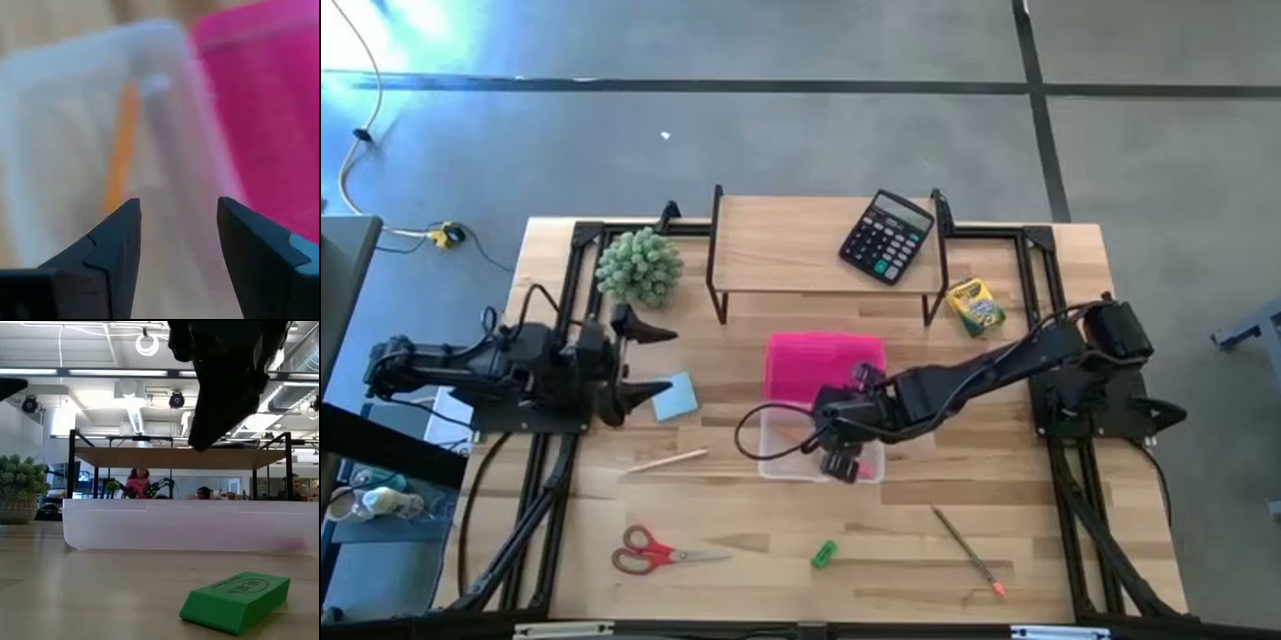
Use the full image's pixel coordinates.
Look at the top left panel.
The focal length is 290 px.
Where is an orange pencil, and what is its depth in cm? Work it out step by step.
Position in the image: (121, 148)
Edges: (112, 147), (134, 151)
Apparent size = sqrt((134 - 112)^2 + (151 - 147)^2) = 22 px
Real size ≈ 1.7 cm
Distance from the camera = focal length * real size / apparent size = 290 * 1.7 / 22 = 22.4 cm
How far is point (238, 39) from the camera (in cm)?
23.3
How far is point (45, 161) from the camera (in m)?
0.21
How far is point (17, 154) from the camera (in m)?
0.21
